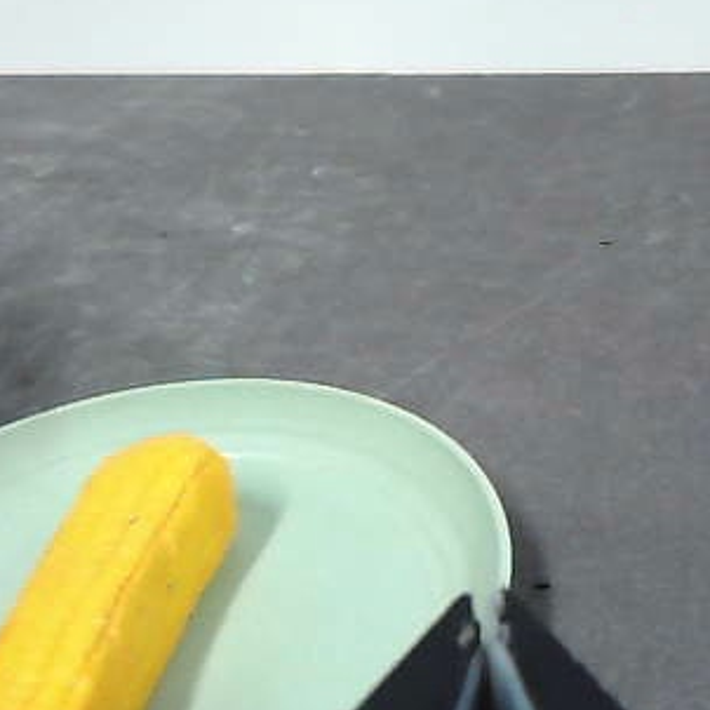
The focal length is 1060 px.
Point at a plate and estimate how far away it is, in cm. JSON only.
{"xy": [370, 518], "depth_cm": 33.6}
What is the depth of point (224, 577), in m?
0.319
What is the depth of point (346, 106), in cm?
72.6
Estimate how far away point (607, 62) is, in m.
0.756
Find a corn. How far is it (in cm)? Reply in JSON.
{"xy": [52, 706], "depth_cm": 23.7}
